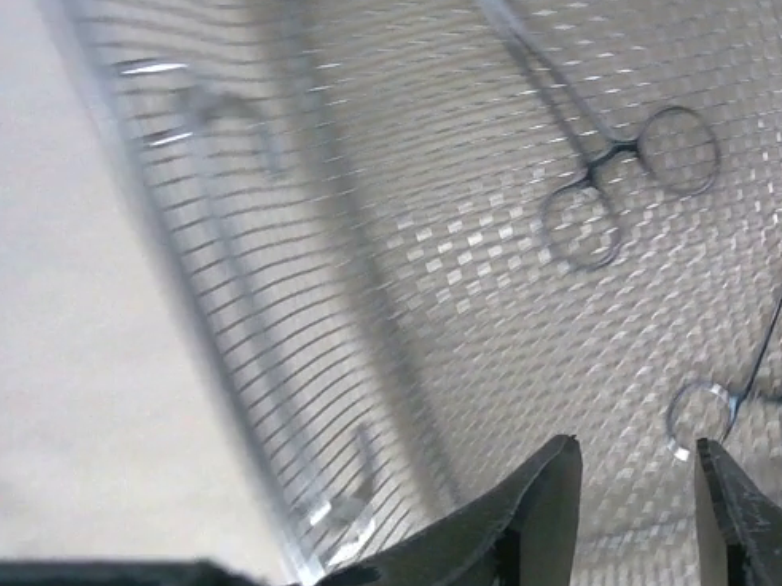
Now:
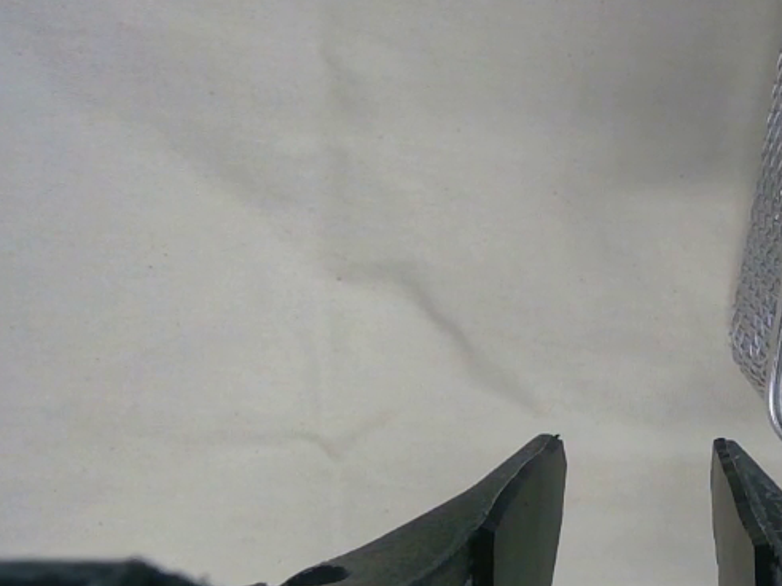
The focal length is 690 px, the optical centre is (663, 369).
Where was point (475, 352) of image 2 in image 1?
out of view
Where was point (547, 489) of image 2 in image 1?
on the gripper
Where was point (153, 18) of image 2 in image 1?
out of view
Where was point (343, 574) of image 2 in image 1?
on the gripper
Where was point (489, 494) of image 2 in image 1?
on the gripper
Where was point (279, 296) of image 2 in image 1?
out of view
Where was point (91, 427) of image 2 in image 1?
out of view
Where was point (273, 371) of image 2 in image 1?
out of view
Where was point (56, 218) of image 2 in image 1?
out of view
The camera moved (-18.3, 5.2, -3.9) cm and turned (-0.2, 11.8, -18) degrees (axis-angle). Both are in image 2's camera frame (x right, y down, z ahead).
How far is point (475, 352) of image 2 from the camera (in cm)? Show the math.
Same point in image 1: out of view, so can't triangulate
Depth ≈ 25.4 cm
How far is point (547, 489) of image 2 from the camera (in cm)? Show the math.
Same point in image 1: it moves with the camera, so can't triangulate
Depth ≈ 12.5 cm
